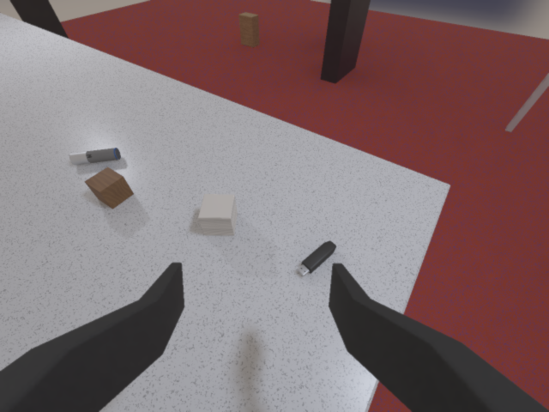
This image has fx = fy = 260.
nearer the camera, the battery at <94, 156> or the plug at <316, 257>: The plug
front-most of the spot at pixel <419, 115>, the spot at pixel <101, 228>: The spot at pixel <101, 228>
the block at <110, 187> depth from viewpoint: 25 centimeters
